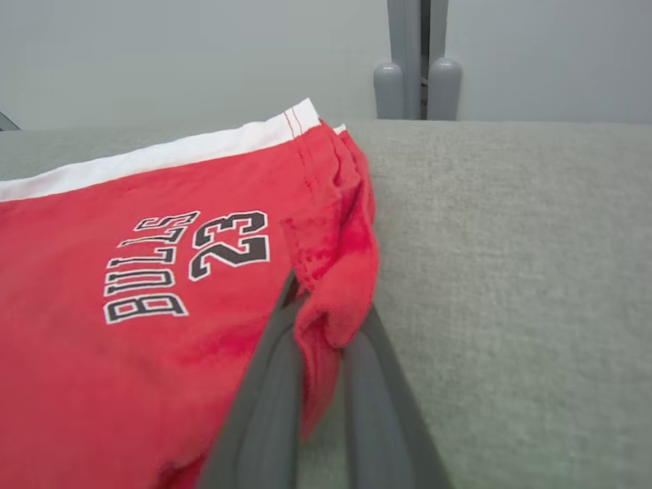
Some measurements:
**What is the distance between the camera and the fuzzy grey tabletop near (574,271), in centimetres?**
12.7

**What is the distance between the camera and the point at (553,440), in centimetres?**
9.6

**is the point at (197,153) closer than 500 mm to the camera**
Yes

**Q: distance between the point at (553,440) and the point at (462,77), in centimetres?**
40.9

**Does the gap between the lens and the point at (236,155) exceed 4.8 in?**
Yes

